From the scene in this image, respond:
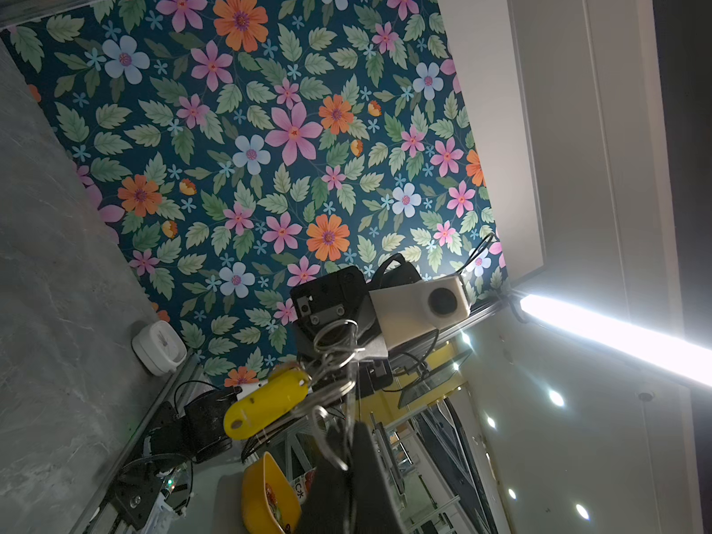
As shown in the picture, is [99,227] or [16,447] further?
[99,227]

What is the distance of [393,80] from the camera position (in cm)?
79.2

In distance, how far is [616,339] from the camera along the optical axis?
2.071 ft

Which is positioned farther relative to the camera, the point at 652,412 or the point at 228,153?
the point at 652,412

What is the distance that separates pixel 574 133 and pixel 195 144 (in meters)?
2.058

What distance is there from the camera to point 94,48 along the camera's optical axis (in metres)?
0.623

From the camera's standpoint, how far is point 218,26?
2.217 ft

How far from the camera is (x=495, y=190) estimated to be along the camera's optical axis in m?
1.017

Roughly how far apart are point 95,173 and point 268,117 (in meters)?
0.398

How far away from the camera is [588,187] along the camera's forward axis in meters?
1.861

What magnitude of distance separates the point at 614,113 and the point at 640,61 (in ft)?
0.744

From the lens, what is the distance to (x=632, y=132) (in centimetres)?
155.0

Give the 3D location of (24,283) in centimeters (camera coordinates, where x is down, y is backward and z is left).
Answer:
(2.0, -38.3, 43.6)

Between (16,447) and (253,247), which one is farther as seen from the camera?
(253,247)

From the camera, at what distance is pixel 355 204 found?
0.813 metres

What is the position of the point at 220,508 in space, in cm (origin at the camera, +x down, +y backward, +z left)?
(44.9, -58.3, 26.9)

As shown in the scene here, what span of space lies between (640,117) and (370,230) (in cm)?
161.5
